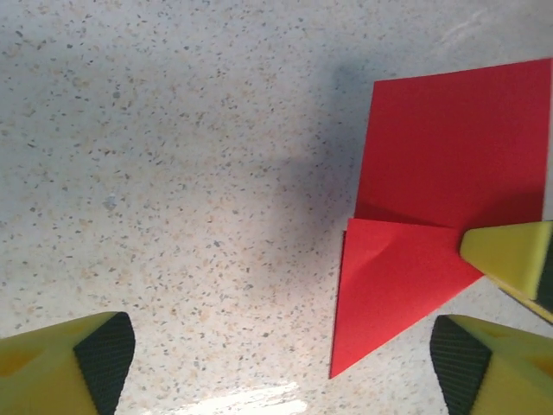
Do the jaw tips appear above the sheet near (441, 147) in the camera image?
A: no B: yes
A
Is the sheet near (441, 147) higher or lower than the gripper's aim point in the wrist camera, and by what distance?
Up 0.6 inches
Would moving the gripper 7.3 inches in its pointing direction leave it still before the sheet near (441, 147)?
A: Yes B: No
B
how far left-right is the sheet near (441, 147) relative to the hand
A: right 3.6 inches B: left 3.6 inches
A
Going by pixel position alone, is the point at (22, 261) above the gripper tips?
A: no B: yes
B
